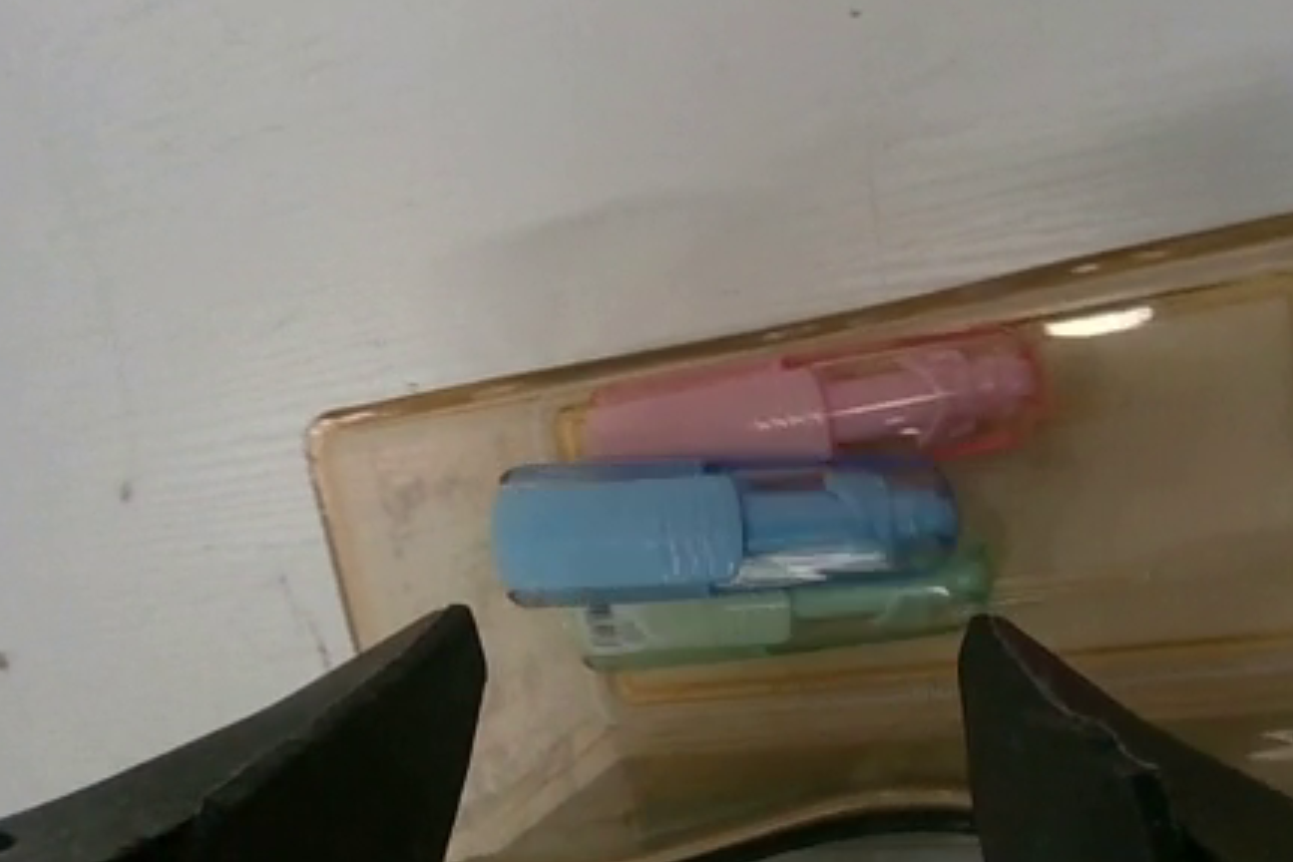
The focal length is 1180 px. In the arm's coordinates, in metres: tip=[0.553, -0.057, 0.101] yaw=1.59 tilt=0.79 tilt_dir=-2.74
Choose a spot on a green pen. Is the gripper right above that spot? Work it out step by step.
Green pen: at (815, 618)
Going straight down, the gripper lands at: (851, 551)
Error right in the picture ≈ -0.009 m
Error up in the picture ≈ -0.015 m
Picture right, in the arm's axes = (cos(yaw), sin(yaw)) = (cos(1.59), sin(1.59)) = (-0.019, 1.000)
Picture up, in the arm's axes = (-sin(yaw), cos(yaw)) = (-1.000, -0.019)
Move = error right × picture right + error up × picture up = -0.009 × (-0.019, 1.000) + (-0.015) × (-1.000, -0.019) = (0.015, -0.009) m
Target = tip + move = (0.553, -0.057) + (0.015, -0.009) = (0.568, -0.066) m
Length of the move = √(0.015² + (-0.009)²) = 0.017 m
Lined up (within 0.02 m)? 0.017 < 0.02, so yes
